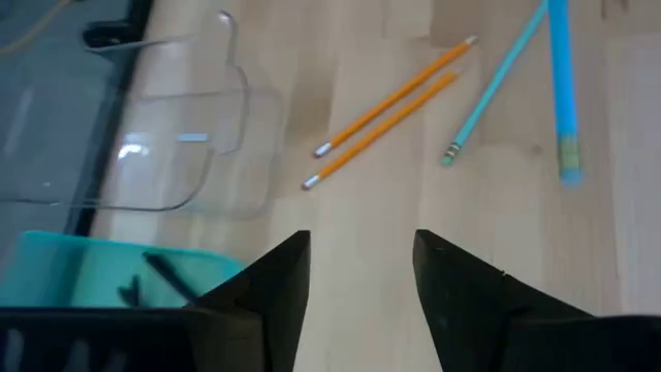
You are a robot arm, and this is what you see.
**the teal bin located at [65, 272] less than 900 millimetres from the end effector fingertips**
Yes

**With respect to the gripper, is the blue pencil located at [565, 120] located on the left or on the right? Tell me briefly.**
That's right.

**Along the tool's pointing axis, how far past the tip is the light-blue pencil located at [538, 16], in mm? Tell me briefly.**
Roughly 237 millimetres.

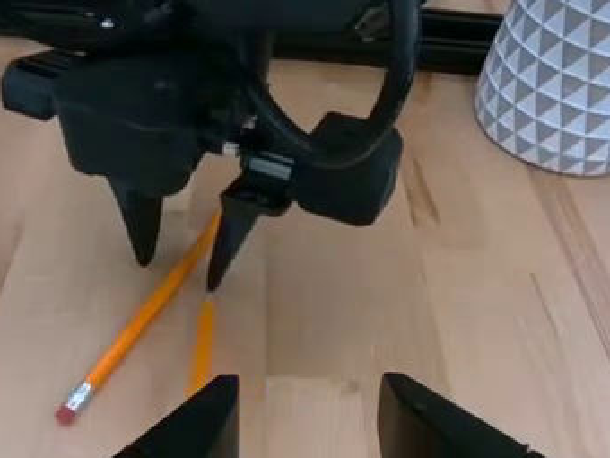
**the white triangle-patterned pot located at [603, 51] less than 600 millimetres from the end effector fingertips**
Yes

**With respect to the gripper, is the orange pencil located at [69, 410] located on the left or on the right? Tell me briefly.**
That's left.

**Along the tool's pointing axis, how far past the tip is the orange pencil located at [69, 410], in mm? Tell me briefly.**
Roughly 134 millimetres.

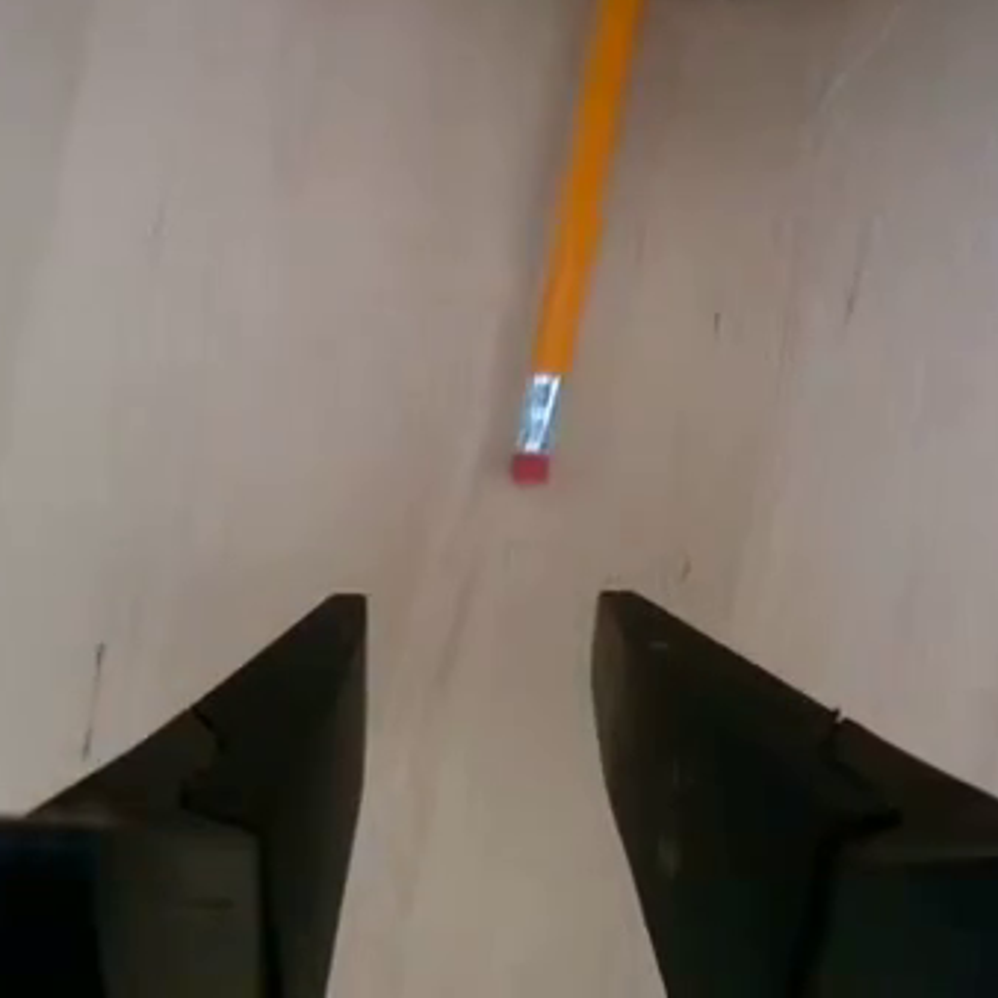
**the orange pencil less than 40 millimetres from the end effector fingertips**
No

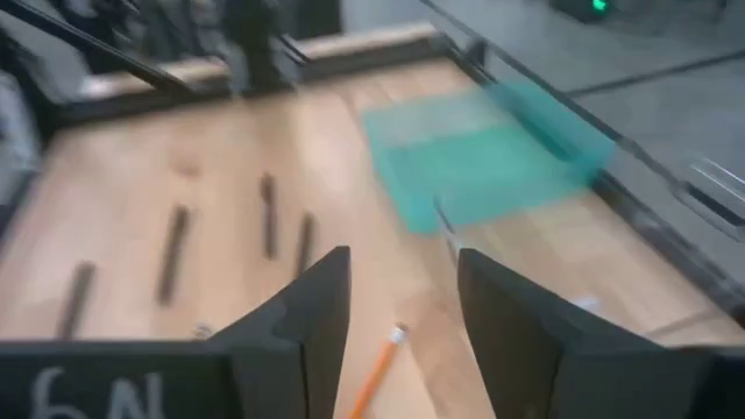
**the orange pencil less than 150 millimetres from the end effector fingertips**
No

